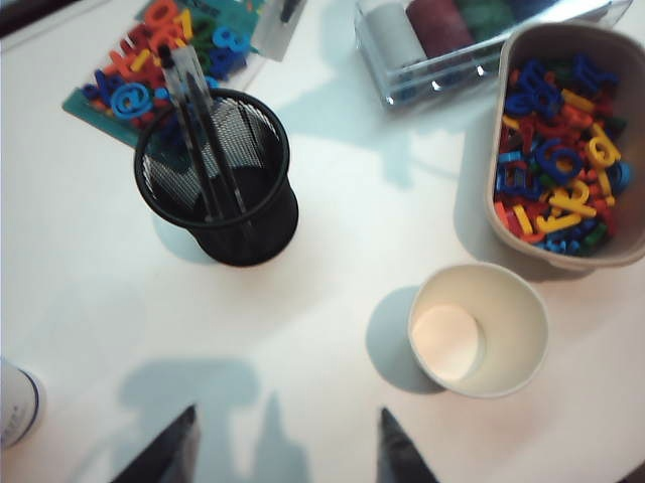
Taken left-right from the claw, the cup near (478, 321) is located 4.4 inches to the right.
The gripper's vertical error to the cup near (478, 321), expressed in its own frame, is 5.0 inches down.
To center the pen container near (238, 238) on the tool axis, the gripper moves 2.4 inches to the left and 3.1 inches down.
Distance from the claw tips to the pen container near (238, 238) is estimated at 9.7 inches.
